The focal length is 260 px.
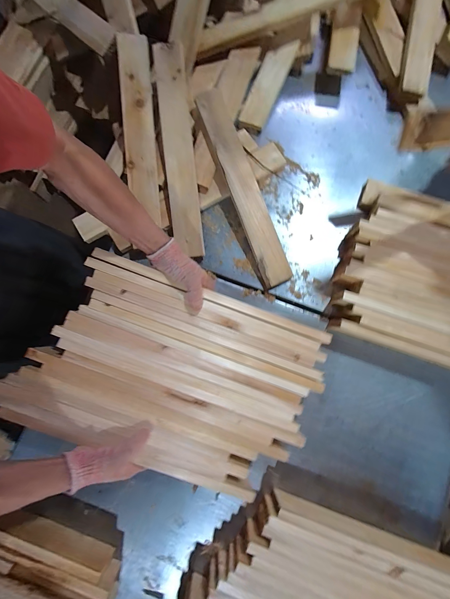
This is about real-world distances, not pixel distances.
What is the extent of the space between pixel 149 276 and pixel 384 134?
2.339ft

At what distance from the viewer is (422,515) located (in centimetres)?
55.4

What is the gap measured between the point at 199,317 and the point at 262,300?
188 mm

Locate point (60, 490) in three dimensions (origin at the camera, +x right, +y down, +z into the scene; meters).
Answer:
(-0.262, 0.304, 0.412)

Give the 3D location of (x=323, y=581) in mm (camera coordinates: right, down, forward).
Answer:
(178, 513, 470)

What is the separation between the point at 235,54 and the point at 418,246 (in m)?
0.66

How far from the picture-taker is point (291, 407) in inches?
20.44

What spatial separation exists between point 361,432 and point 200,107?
0.84m

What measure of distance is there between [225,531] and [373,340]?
0.52 metres

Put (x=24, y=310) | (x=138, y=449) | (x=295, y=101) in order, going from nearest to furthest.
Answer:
(x=138, y=449), (x=24, y=310), (x=295, y=101)

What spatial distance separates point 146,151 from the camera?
0.61 m

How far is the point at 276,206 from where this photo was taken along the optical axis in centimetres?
66.2

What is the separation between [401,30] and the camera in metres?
0.71

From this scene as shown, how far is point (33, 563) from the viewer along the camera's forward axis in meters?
0.48

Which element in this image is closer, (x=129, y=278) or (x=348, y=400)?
(x=129, y=278)

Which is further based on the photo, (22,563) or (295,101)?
(295,101)

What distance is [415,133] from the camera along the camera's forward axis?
472 mm

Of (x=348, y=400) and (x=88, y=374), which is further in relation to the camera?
(x=348, y=400)

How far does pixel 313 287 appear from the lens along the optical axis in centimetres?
62.6

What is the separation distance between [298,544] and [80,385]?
508mm

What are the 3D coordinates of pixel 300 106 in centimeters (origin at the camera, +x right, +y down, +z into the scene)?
(20.6, -53.0, 71.1)

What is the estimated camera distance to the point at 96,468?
0.44m

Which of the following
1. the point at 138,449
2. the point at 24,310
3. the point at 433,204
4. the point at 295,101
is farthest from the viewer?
the point at 295,101
